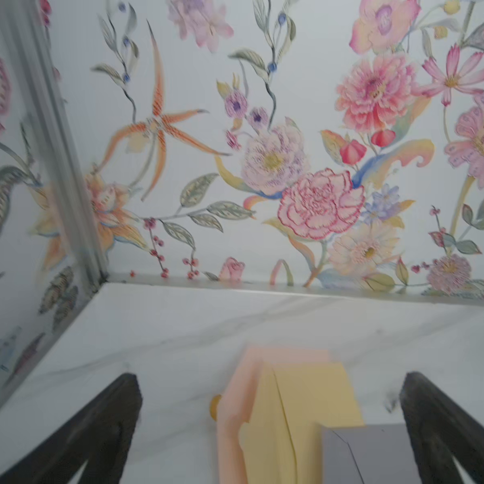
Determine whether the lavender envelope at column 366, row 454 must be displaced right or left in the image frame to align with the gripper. left
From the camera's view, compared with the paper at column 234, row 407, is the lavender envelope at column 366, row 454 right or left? right
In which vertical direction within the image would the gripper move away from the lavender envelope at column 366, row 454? up
